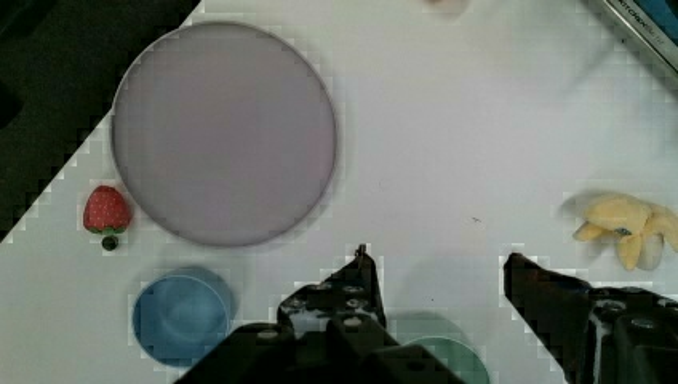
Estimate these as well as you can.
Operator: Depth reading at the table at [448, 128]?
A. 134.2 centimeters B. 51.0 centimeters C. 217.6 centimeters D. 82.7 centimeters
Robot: B
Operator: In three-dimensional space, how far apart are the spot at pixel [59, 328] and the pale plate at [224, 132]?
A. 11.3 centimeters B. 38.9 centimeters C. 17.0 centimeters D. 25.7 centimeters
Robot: D
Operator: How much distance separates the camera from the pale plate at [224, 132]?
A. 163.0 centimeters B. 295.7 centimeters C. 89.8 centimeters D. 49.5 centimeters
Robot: D
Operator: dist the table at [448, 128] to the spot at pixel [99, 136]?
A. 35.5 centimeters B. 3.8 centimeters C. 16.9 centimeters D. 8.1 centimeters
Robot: A
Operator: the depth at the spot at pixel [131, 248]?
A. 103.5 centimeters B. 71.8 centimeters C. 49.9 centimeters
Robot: C
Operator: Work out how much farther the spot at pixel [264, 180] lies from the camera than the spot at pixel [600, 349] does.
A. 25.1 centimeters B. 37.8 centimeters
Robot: B
